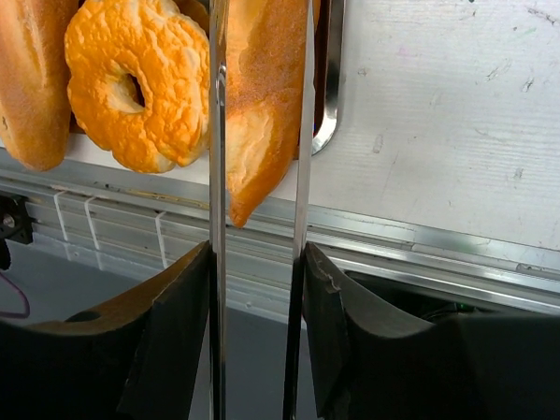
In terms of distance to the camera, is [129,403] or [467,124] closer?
[129,403]

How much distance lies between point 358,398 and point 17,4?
1.156 ft

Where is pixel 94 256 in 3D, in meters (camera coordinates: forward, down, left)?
(0.444, 0.058, 0.228)

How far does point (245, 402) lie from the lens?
455 mm

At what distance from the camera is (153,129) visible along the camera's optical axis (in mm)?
276

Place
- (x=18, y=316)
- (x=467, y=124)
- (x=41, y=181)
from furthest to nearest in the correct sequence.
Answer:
(x=18, y=316) > (x=41, y=181) > (x=467, y=124)

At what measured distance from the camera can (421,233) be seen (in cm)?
29.9

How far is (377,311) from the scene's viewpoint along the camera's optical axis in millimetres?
80

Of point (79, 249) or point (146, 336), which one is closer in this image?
point (146, 336)

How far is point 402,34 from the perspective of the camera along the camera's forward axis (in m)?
0.234

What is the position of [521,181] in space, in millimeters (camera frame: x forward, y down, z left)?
(244, -19, -160)

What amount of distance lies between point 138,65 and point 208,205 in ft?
0.476

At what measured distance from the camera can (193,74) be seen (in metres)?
0.259

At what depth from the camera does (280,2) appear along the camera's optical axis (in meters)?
0.209

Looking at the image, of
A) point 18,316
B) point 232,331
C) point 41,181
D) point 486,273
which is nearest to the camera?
point 486,273

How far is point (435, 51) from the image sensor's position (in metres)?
0.232

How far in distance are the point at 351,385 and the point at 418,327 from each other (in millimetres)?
16

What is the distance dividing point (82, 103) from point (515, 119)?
315 mm

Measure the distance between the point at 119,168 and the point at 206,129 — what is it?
0.537 feet

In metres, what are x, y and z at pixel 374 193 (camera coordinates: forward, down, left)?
(0.284, -0.013, -0.073)

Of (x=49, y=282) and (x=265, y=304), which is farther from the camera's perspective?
(x=49, y=282)

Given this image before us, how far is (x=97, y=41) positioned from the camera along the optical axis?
268mm

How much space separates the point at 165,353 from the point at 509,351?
7.3 cm
